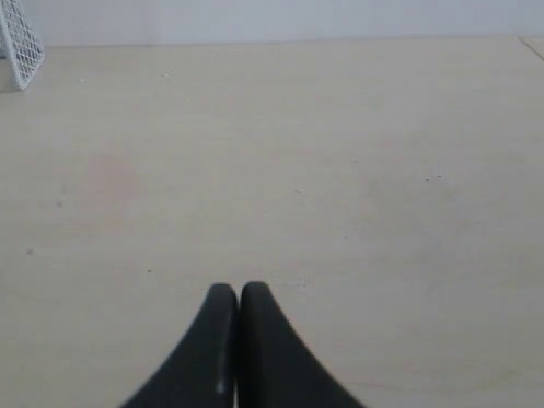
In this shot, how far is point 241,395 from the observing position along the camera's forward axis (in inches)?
3.94

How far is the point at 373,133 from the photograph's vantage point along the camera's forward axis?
1.629 ft

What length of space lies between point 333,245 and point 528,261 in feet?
0.423

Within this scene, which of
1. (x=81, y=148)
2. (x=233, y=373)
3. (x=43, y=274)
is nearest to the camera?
(x=233, y=373)

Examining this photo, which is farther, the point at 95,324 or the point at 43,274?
the point at 43,274

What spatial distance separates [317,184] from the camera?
0.436 meters

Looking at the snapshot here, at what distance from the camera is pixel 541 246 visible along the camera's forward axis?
1.277 ft

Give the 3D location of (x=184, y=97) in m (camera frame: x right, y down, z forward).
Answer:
(-0.089, -0.108, 0.542)

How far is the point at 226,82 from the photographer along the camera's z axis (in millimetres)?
571

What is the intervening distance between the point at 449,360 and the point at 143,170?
10.62 inches

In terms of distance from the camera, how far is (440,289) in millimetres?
355

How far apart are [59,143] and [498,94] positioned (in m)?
0.431

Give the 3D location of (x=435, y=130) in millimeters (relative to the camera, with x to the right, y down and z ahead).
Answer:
(150, -68, 504)

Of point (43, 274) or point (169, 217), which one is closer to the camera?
point (43, 274)

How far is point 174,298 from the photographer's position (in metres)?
0.342

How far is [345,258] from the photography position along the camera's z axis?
1.226 feet

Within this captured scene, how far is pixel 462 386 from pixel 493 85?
37.1 centimetres

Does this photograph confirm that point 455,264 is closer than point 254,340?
No

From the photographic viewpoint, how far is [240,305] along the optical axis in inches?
4.16

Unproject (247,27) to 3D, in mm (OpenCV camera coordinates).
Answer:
(-29, -210, 633)

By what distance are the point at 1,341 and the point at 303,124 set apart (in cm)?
31.1

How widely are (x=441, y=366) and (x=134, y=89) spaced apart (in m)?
0.400

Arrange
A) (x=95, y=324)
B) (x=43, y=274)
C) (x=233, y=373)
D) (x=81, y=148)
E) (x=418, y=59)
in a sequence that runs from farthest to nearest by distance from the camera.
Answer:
(x=418, y=59)
(x=81, y=148)
(x=43, y=274)
(x=95, y=324)
(x=233, y=373)
